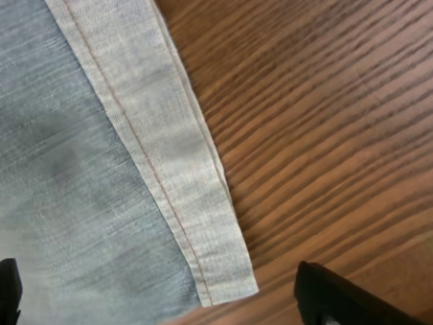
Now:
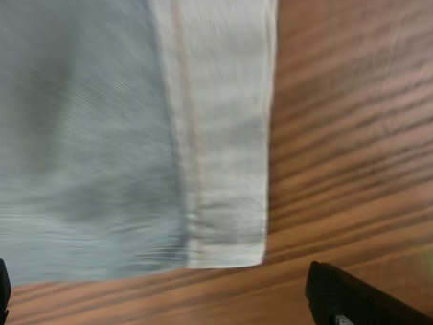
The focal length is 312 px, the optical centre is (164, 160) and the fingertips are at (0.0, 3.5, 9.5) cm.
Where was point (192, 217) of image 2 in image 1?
[194, 266]
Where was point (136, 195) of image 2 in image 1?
[147, 260]
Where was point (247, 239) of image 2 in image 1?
[239, 275]
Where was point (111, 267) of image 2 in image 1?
[144, 319]
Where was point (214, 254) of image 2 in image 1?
[218, 292]
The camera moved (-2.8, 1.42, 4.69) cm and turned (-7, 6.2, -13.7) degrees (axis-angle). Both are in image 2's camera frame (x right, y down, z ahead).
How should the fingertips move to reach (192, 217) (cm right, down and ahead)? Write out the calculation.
In image 1: (194, 266)
Lens distortion: small
Corrected for the turn = (194, 266) rotated by (7, -6.2, 13.7) degrees = (139, 225)
Shift in x = 139 − 192 = -53 px
Pixels from centre = 139 − 164 = -25 px
Depth = (focal length × move right − pixels from centre × move ahead) ÷ shift = (312 × (-2.8) − (-25) × 4.69) ÷ (-53) = (-873.6 − (-117.25)) ÷ (-53) = -756.35 ÷ (-53) = 14.3 cm
Right of the camera = (x − centre x) × depth ÷ focal length = (192 − 164) × 14.3 ÷ 312 = 1.3 cm
Down from the camera = (y − centre y) × depth ÷ focal length = (217 − 160) × 14.3 ÷ 312 = 2.6 cm
Offset = (right, down, depth) − fingertips = (1.3, 2.6, 14.3) − (0.0, 3.5, 9.5) = (1.3, -0.9, 4.8) cm
Would the fingertips close on that exact spot? no
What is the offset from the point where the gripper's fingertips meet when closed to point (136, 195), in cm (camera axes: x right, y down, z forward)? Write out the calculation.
In image 1: (147, 260)
Lens distortion: small
Corrected for the turn = (147, 260) rotated by (7, -6.2, 13.7) degrees = (96, 210)
Shift in x = 96 − 136 = -40 px
Pixels from centre = 96 − 164 = -68 px
Depth = (focal length × move right − pixels from centre × move ahead) ÷ shift = (312 × (-2.8) − (-68) × 4.69) ÷ (-40) = (-873.6 − (-318.92)) ÷ (-40) = -554.68 ÷ (-40) = 13.9 cm
Right of the camera = (x − centre x) × depth ÷ focal length = (136 − 164) × 13.9 ÷ 312 = -1.2 cm
Down from the camera = (y − centre y) × depth ÷ focal length = (195 − 160) × 13.9 ÷ 312 = 1.6 cm
Offset = (right, down, depth) − fingertips = (-1.2, 1.6, 13.9) − (0.0, 3.5, 9.5) = (-1.2, -1.9, 4.4) cm
Would the fingertips close on that exact spot? no
